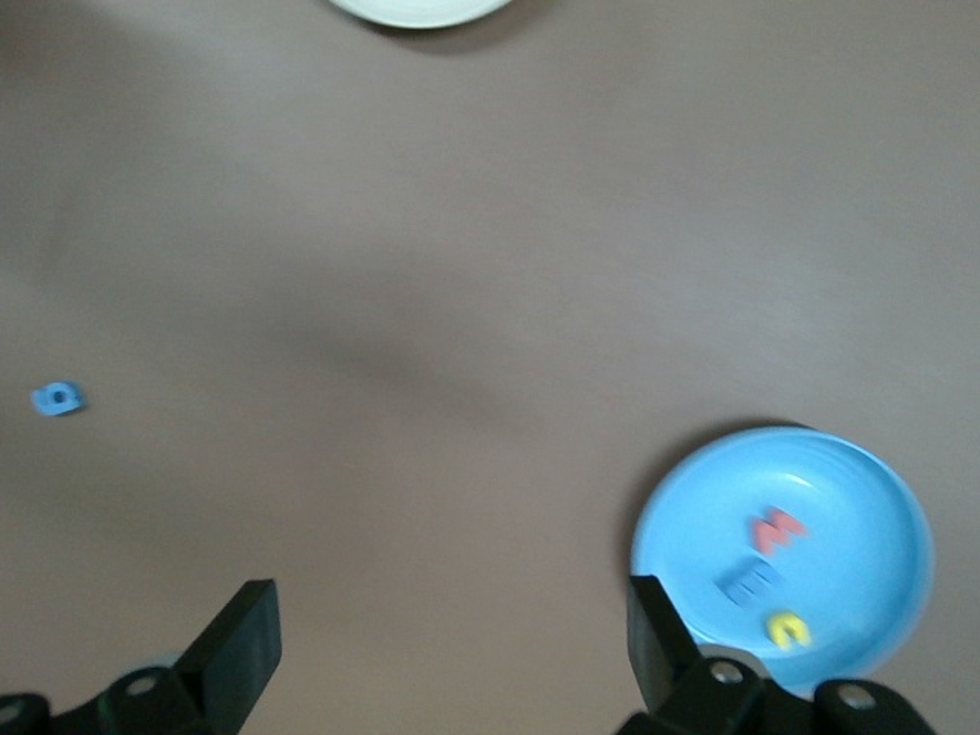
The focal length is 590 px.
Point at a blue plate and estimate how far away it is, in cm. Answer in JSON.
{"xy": [784, 539], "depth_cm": 42.2}
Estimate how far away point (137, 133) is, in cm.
42.8
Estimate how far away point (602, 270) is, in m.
0.41
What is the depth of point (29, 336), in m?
0.46
